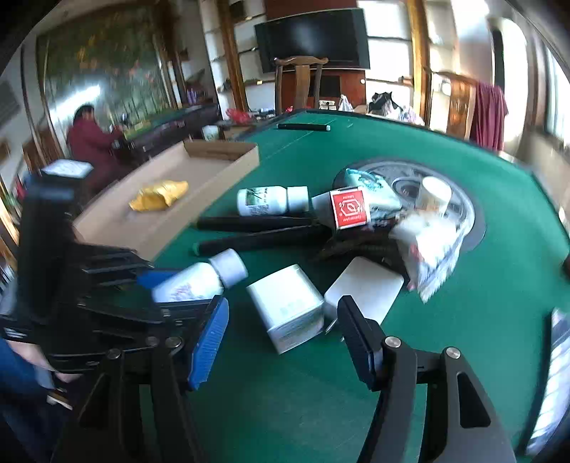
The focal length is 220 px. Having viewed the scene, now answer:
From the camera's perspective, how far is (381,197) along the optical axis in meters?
0.211

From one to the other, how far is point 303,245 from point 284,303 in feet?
0.340

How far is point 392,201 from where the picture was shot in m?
0.210

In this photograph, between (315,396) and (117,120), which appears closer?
(315,396)

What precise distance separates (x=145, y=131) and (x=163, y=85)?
189.7 cm

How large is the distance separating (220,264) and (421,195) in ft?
0.631

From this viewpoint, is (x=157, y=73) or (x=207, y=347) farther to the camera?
(x=157, y=73)

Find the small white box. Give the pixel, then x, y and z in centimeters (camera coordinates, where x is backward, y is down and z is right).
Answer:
(287,308), at (-11.6, 3.6, 0.3)

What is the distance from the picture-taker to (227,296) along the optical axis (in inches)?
7.17

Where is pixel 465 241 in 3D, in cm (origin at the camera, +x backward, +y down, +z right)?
(-18.4, 0.0, 20.6)

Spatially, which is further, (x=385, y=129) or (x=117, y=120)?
(x=117, y=120)

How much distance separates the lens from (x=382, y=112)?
148.3cm

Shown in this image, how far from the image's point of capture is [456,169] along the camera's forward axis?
30.1 cm

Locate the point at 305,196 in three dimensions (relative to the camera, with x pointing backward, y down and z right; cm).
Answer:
(-23.2, -4.9, 2.5)

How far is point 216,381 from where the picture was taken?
12.8cm

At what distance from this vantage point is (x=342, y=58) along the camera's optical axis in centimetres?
148.6

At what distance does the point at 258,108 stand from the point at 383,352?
10.099 feet

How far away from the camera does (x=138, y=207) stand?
0.912ft
